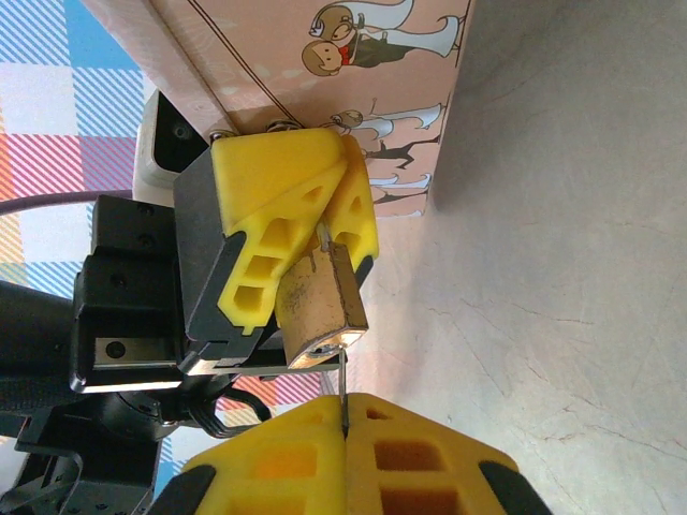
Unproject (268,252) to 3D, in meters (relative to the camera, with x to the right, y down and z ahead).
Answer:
(-0.019, -0.002, 0.116)

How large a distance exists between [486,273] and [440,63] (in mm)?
112

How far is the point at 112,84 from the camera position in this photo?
56.2cm

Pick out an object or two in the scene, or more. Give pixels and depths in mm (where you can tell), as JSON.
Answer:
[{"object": "brass padlock", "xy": [317, 306], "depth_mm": 109}, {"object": "key", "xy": [342, 381]}]

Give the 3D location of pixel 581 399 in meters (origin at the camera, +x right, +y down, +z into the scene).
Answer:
(0.081, 0.047, 0.140)

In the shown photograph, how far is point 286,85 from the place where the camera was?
10.8 cm

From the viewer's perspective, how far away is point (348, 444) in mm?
68

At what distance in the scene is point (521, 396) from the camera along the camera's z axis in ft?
0.57

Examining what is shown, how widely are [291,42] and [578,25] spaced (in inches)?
4.03

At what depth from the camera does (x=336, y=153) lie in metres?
0.11

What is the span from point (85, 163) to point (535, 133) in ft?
1.97

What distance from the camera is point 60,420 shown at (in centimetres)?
21.0

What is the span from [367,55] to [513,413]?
0.15m

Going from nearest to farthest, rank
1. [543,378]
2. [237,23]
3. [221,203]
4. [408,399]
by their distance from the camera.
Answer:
[237,23], [221,203], [543,378], [408,399]

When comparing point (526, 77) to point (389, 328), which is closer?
point (526, 77)

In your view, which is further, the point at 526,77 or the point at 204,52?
the point at 526,77

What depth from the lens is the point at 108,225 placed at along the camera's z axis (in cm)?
14.6

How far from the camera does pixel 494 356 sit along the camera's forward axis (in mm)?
192
